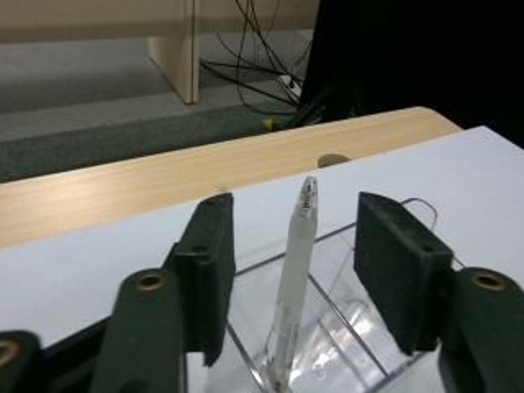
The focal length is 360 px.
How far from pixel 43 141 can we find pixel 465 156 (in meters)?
1.474

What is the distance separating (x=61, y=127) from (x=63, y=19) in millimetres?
424

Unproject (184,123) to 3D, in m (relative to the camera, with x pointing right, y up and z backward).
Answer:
(-0.351, 0.330, -1.613)

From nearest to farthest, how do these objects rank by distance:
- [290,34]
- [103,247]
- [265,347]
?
[265,347]
[103,247]
[290,34]

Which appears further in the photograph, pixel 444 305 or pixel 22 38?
pixel 22 38

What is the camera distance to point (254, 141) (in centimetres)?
42.6

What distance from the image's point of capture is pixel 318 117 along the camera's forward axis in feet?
4.495

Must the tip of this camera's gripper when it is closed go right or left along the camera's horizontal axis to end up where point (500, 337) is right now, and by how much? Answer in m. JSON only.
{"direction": "right", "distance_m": 0.025}

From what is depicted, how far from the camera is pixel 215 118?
1.678 metres

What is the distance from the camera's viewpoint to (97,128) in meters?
1.499

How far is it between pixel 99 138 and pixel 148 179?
4.120 feet

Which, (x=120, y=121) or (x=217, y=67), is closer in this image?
(x=120, y=121)

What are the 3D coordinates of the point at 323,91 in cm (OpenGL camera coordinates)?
(23.0, 39.5, -132.7)

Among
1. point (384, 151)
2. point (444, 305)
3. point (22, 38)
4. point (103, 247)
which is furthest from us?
point (22, 38)

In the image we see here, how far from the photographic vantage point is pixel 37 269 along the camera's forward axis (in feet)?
0.800

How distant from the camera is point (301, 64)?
1.872 metres

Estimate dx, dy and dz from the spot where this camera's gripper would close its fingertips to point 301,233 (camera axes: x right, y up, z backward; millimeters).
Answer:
(3, -6, -14)

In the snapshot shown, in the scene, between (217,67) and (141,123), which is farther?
(217,67)

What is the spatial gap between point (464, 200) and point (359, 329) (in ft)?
0.678

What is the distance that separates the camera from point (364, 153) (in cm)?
43.9

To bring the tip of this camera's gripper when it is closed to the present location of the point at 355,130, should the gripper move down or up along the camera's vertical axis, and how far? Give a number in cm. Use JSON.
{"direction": "up", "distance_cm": 9.7}

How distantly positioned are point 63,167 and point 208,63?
3.439 ft

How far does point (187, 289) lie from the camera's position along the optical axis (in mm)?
73

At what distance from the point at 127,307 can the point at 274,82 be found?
2065 mm

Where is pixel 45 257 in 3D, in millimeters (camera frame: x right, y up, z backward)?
(-153, -43, -251)

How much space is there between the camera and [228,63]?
2.042 m

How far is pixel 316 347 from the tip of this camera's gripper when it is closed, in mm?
150
